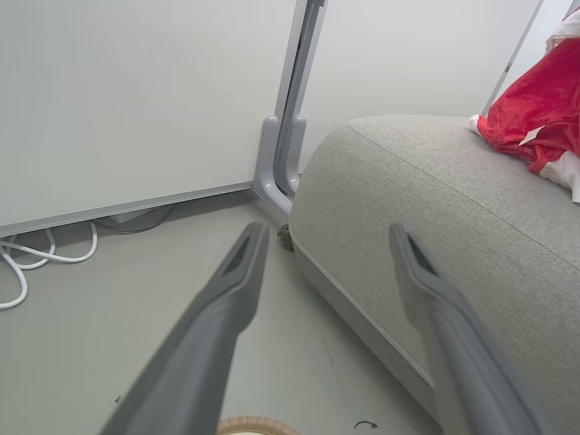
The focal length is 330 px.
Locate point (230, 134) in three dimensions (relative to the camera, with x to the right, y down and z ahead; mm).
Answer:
(-117, -166, 667)

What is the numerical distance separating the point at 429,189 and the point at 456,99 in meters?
0.974

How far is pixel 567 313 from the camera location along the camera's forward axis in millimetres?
253

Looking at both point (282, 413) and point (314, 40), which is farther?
point (314, 40)

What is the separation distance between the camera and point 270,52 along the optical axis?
1.999 feet

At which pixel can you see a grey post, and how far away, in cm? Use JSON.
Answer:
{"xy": [288, 146], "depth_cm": 76.9}

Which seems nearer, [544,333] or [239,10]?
[544,333]

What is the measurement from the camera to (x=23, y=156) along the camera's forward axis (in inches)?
19.23

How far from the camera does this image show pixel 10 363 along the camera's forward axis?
0.446 m

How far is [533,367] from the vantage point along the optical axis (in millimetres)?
273

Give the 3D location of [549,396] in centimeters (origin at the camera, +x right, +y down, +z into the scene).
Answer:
(23.9, 16.8, 26.5)

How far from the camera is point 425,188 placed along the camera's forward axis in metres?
0.362

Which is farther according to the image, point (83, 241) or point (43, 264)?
point (83, 241)

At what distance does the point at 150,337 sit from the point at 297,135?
0.504 m

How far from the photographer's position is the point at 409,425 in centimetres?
45.2

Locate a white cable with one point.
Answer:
(16, 270)

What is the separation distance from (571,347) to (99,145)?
65.3 cm

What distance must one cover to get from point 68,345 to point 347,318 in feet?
1.281

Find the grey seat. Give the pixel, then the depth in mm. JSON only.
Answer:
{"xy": [512, 257], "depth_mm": 289}

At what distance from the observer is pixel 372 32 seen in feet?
2.351
